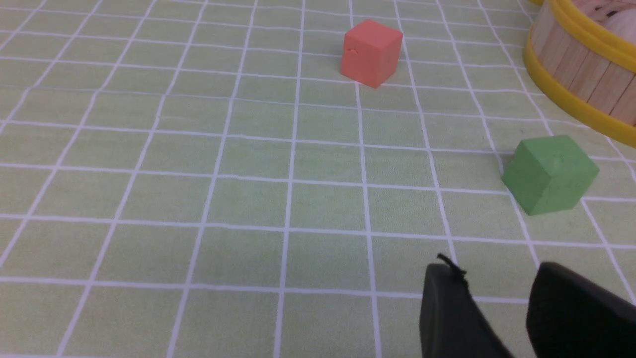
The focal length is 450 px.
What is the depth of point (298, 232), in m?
0.257
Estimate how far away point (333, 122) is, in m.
0.332
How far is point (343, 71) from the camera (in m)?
0.373
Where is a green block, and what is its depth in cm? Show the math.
Pixel: (550, 173)
Edge pixels: (519, 144), (575, 204)
Size in the image = sqrt((575 - 519)**2 + (204 - 144)**2) = 82 px
True size ~ 5.2 cm
Depth = focal length * true size / size in the image = 450 * 5.2 / 82 = 28.5 cm
